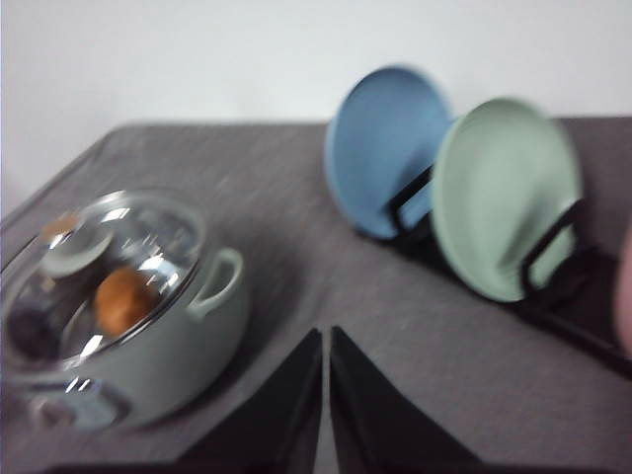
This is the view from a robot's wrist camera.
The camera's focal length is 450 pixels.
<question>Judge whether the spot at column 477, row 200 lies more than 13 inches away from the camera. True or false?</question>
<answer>True</answer>
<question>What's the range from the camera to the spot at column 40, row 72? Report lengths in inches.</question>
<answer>That's 41.5 inches.</answer>
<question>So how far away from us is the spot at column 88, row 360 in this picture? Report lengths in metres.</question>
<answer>Estimated at 0.369 metres.</answer>
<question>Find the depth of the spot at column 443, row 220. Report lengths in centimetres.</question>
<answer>Roughly 40.5 centimetres from the viewpoint.</answer>
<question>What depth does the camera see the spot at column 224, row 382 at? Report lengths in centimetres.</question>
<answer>The depth is 48.0 centimetres.</answer>
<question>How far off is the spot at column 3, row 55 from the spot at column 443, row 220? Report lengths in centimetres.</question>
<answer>The distance is about 116.9 centimetres.</answer>
